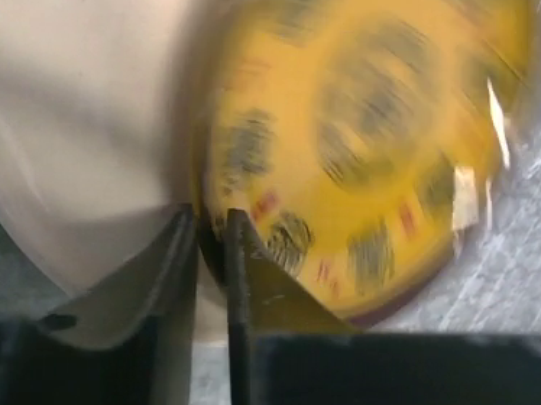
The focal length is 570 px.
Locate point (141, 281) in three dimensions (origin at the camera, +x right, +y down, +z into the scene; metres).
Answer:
(-0.021, 0.013, 0.093)

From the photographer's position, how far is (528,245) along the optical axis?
13.59 inches

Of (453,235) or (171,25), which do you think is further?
(453,235)

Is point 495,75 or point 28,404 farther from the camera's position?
point 495,75

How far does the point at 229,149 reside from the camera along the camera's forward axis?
151mm

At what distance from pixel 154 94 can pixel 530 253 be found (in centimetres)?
28.4

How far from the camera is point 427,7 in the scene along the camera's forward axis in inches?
7.25

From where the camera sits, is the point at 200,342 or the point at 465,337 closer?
the point at 465,337

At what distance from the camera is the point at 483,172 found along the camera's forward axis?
22.1 centimetres

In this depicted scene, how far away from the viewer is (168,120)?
14.5 centimetres

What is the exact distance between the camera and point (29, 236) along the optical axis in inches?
5.09

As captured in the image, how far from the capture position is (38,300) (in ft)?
0.462

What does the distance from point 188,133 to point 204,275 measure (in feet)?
0.128

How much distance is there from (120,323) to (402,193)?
14.1cm

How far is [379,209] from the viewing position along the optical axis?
7.63 inches

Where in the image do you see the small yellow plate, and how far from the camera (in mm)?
(369, 91), 180 mm

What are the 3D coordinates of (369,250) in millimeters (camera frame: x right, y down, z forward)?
(33, 16, 194)

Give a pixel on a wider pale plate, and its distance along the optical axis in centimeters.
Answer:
(51, 20), 11.9 centimeters

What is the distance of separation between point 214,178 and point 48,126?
45 mm
